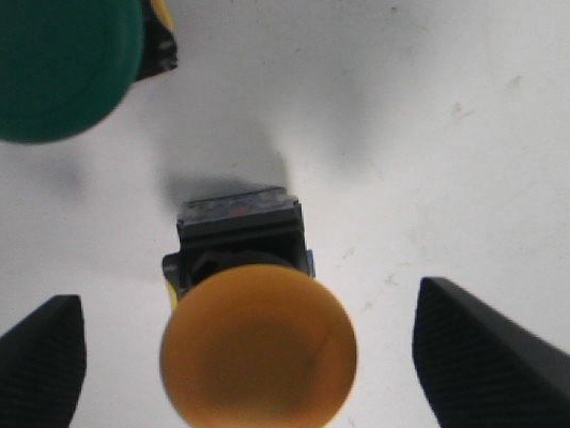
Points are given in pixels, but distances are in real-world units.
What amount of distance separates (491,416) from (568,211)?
12.7 cm

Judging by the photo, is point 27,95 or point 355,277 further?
point 355,277

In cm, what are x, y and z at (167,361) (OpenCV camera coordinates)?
(-2.3, 2.9, 10.6)

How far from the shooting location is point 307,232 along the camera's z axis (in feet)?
0.60

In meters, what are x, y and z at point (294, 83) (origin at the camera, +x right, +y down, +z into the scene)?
(0.003, -0.042, 0.169)

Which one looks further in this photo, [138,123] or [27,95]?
[138,123]

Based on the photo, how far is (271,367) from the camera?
10.5 centimetres

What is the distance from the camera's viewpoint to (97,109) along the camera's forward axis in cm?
9.2

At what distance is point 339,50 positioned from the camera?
167mm

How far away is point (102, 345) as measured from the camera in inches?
7.41

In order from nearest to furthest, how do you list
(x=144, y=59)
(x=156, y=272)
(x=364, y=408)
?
(x=144, y=59), (x=156, y=272), (x=364, y=408)

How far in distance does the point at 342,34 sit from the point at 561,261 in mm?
114

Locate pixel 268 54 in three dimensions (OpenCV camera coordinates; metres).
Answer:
(-0.005, -0.051, 0.165)

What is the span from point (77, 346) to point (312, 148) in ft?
0.32

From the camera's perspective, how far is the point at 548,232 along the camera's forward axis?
0.630ft

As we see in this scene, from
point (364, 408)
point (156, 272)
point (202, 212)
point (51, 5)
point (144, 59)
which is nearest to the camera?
point (51, 5)

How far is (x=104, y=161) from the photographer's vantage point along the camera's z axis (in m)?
0.17

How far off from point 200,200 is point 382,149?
64 millimetres

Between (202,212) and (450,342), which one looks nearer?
(450,342)

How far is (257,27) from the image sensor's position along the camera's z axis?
163 millimetres

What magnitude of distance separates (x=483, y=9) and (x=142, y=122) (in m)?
0.12

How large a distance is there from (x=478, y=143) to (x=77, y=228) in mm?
139

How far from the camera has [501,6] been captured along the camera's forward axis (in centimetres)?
16.8
